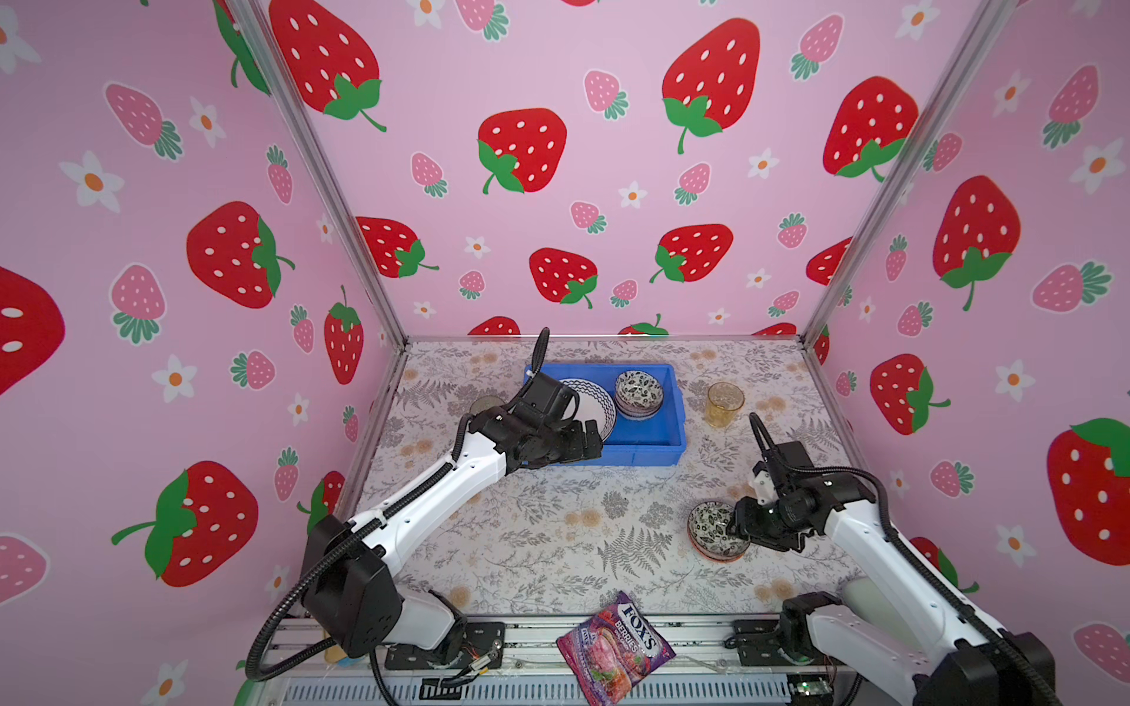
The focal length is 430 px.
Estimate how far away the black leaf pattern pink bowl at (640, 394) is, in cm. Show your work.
Physical size ≈ 11.8 cm
Edges: (615, 394), (664, 394)
Size in pixels = 664 - 615 = 49 px
Distance = focal length * physical size / size in pixels = 430 * 11.8 / 49 = 103.6 cm
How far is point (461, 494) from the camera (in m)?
0.506
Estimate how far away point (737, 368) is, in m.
1.177
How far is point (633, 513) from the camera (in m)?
0.917
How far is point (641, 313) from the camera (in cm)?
121.9
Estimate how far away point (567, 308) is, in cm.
119.9
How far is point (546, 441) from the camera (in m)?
0.651
